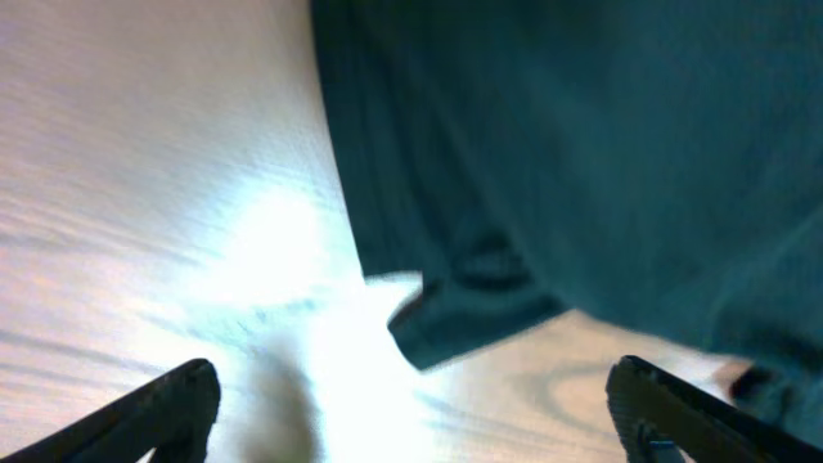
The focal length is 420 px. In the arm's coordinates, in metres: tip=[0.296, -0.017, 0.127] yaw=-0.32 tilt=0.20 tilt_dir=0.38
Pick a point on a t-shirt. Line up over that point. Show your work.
T-shirt: pixel (579, 136)
Where the gripper would land: (373, 212)
Gap right in the picture: about 0.112 m
Gap up in the picture: about 0.040 m
Picture right, in the arm's axes = (cos(yaw), sin(yaw)) = (cos(-0.32), sin(-0.32)) = (0.949, -0.315)
Picture up, in the arm's axes = (-sin(yaw), cos(yaw)) = (0.315, 0.949)
Move = gap right * picture right + gap up * picture up = 0.112 * (0.949, -0.315) + 0.040 * (0.315, 0.949) = (0.119, 0.003) m
Goal = tip + move = (0.296, -0.017) + (0.119, 0.003) = (0.415, -0.014) m
Length of the move = sqrt(0.119^2 + 0.003^2) = 0.119 m
Lined up already (within 0.02 m)? 0.119 >= 0.02, so no
